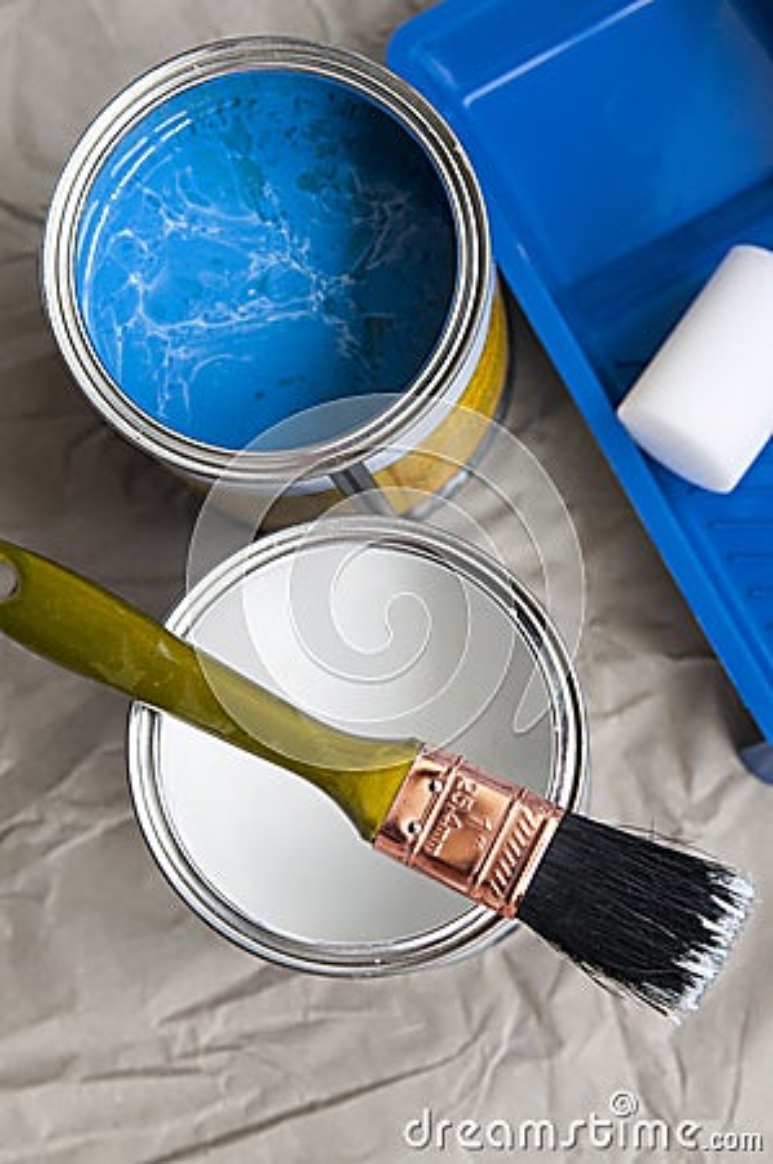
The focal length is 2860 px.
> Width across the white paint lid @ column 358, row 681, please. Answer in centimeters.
10.6cm
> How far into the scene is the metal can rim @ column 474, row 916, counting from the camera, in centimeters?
65.2cm
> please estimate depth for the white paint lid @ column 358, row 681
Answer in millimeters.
678mm
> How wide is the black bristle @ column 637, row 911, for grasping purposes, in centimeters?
3.3cm
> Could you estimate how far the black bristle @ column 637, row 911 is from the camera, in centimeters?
61.6cm
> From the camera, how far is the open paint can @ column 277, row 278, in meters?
0.694m
